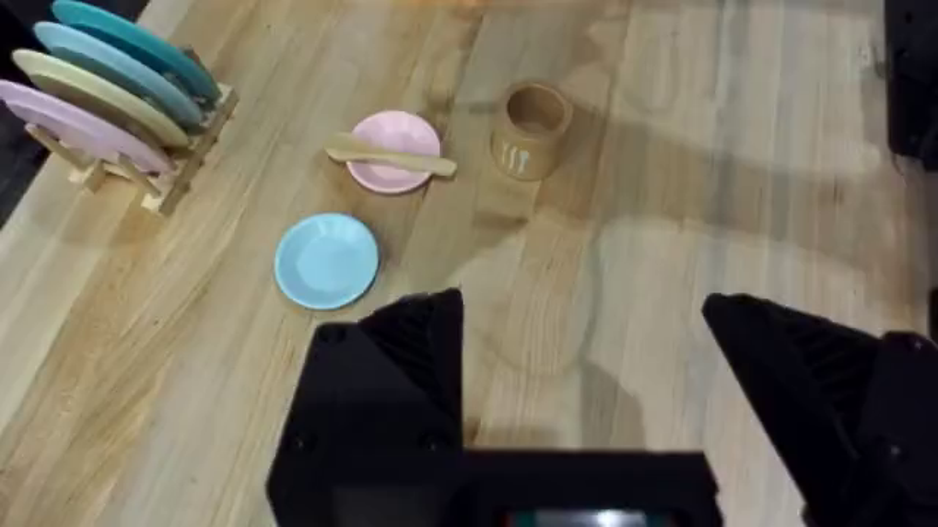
### I'm about to grab the tan container near [535, 109]. How wide is it in millimeters?
54 millimeters

### I'm about to grab the small round light blue plate near [327, 249]. How wide is it in millimeters?
79 millimeters

### How long is the tan container near [535, 109] at its longest point in millimeters?
76 millimeters

